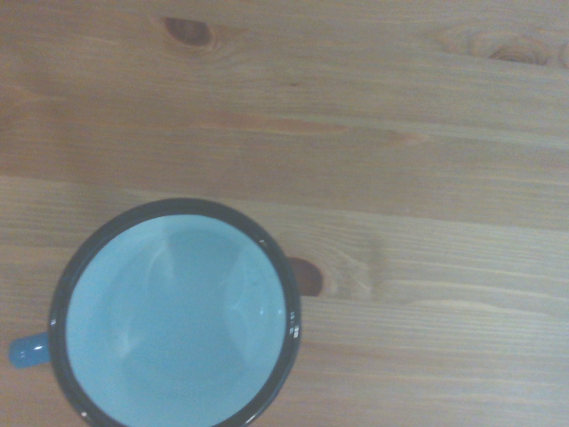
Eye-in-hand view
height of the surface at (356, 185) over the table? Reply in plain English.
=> It's 0.0 inches up.
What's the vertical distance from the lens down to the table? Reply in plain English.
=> It's 11.1 inches up.
